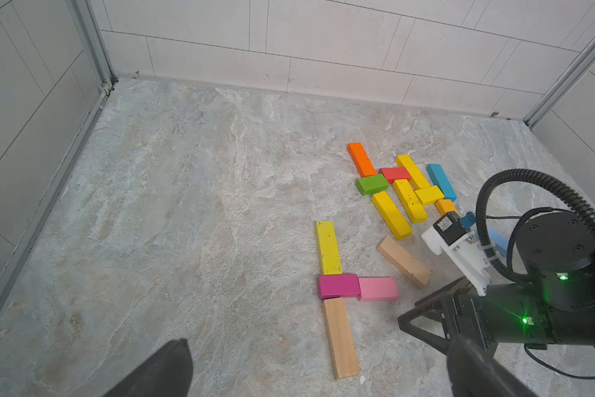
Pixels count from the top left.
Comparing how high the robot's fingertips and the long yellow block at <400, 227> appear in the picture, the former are lower.
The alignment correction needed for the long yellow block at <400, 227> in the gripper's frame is 13 centimetres to the right and 18 centimetres down.
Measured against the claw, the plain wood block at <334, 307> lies right.
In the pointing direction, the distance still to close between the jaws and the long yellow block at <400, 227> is 33 centimetres.
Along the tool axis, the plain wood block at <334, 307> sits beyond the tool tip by 20 centimetres.
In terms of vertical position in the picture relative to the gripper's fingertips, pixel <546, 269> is further up.
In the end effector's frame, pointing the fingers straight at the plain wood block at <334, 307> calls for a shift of 2 centimetres to the right and 21 centimetres down.
